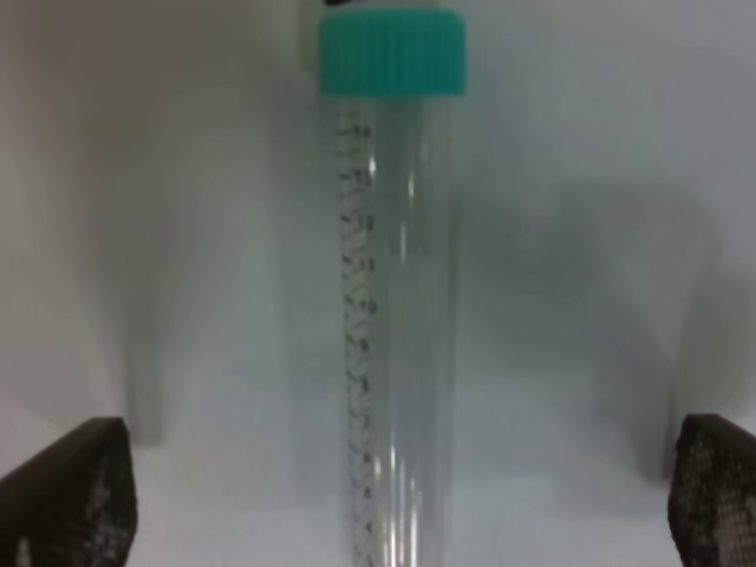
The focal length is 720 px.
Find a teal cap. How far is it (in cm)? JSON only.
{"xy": [379, 53], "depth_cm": 11.0}
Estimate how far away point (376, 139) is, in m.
0.12
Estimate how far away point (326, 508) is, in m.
0.14
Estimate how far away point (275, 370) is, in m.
0.14
